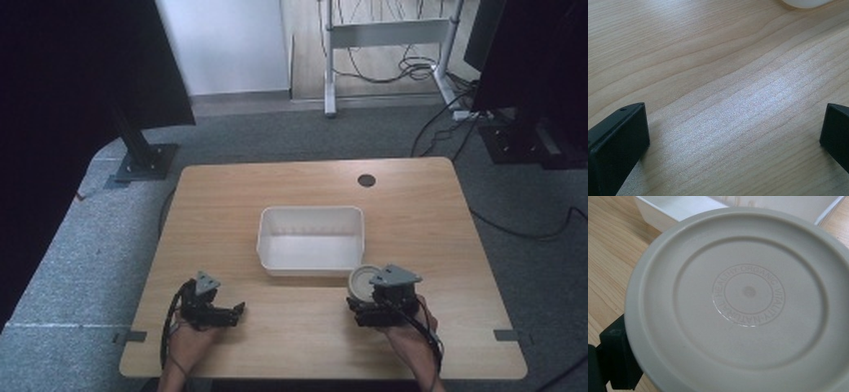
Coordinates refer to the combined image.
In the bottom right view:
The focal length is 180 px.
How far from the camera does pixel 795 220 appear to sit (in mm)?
86

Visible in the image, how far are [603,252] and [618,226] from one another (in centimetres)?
5.3

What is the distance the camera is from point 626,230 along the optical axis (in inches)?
9.94

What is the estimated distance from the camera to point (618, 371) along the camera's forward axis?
63 millimetres

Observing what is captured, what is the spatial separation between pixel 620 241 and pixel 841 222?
328mm

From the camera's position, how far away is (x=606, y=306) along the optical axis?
0.611 feet

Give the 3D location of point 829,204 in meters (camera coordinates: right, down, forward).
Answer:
(0.127, -0.103, 0.200)

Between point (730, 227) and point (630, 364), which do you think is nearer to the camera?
point (630, 364)

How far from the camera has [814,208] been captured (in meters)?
0.213

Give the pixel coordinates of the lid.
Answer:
(750, 297)

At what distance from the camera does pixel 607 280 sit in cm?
20.4

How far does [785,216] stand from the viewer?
0.285 feet

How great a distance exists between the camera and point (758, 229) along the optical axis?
90 mm

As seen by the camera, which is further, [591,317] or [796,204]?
[796,204]

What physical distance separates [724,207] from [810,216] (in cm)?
12.9

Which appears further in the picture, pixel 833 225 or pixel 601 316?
pixel 833 225

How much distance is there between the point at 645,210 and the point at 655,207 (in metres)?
0.030

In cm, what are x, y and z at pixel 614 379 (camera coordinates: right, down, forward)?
(-3.7, 3.1, 6.4)
